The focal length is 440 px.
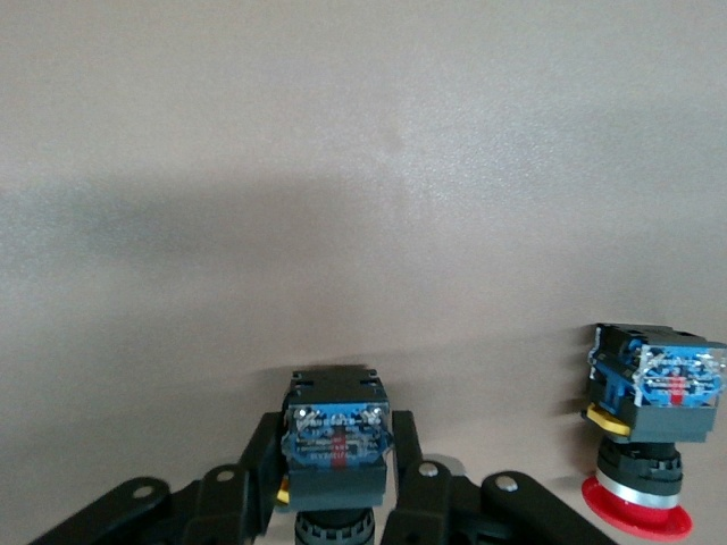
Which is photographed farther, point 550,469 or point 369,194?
point 550,469

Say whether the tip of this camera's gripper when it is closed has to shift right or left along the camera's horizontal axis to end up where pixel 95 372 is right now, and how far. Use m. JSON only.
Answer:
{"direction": "left", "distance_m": 0.094}

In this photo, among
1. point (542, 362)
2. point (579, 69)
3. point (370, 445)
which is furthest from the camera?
point (542, 362)

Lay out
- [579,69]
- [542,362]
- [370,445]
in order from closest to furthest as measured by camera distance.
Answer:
[370,445] → [579,69] → [542,362]

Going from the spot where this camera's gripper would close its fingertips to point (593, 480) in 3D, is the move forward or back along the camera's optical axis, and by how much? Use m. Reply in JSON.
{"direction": "forward", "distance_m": 0.023}

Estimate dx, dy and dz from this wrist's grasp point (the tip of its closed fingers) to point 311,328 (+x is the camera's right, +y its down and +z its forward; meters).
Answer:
(-0.011, -0.038, 0.009)

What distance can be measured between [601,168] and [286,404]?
0.488 feet

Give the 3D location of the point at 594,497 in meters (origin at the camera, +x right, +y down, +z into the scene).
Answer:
(0.094, 0.092, 0.180)

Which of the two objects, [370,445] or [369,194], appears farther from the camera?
[369,194]

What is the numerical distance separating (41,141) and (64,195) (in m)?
0.020

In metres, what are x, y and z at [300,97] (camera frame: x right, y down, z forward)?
(-0.024, -0.064, 0.157)

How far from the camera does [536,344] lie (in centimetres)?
18.2

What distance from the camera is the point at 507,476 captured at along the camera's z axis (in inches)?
4.27

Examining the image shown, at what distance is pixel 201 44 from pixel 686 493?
281mm

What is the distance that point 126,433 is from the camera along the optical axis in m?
0.174

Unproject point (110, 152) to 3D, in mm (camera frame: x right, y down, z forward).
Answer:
(-91, -43, 155)

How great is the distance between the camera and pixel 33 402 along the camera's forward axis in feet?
0.553

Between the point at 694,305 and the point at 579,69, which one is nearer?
the point at 579,69

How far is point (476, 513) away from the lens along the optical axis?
10.5 cm

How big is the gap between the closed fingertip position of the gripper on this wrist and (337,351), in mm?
31

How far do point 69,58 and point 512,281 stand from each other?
17.9 cm

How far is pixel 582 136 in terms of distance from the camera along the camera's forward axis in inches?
6.63

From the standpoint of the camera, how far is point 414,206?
16.8cm

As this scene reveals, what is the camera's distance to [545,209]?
0.172 metres

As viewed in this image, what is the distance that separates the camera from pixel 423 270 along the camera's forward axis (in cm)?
17.3

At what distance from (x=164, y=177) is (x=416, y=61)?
10.0cm
